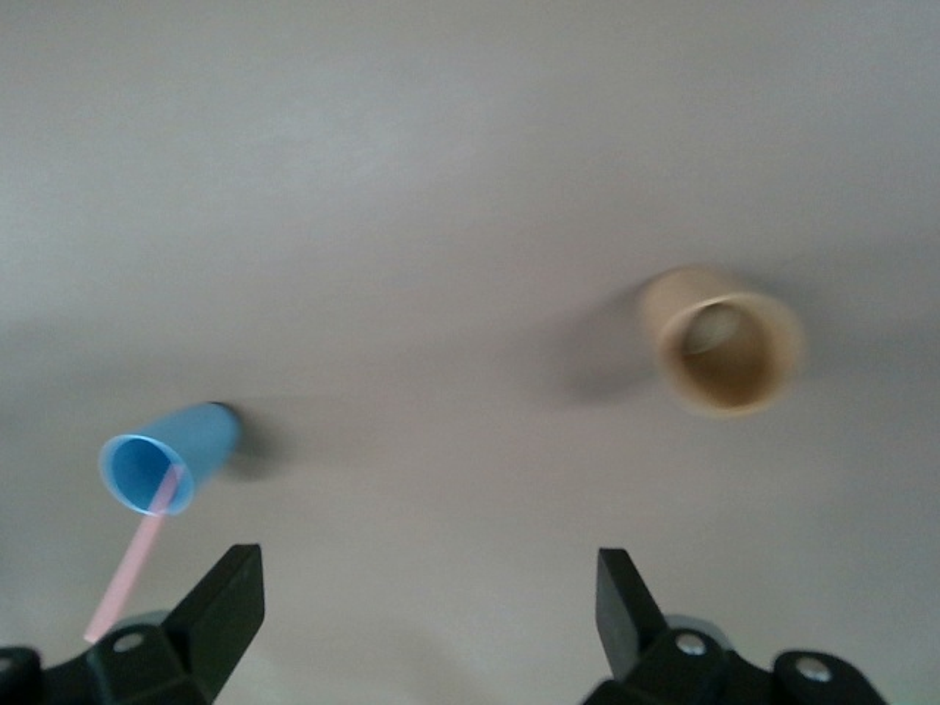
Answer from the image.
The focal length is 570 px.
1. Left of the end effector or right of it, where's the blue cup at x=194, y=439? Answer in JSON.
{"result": "left"}
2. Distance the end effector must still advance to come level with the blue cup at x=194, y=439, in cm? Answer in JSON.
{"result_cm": 34.8}
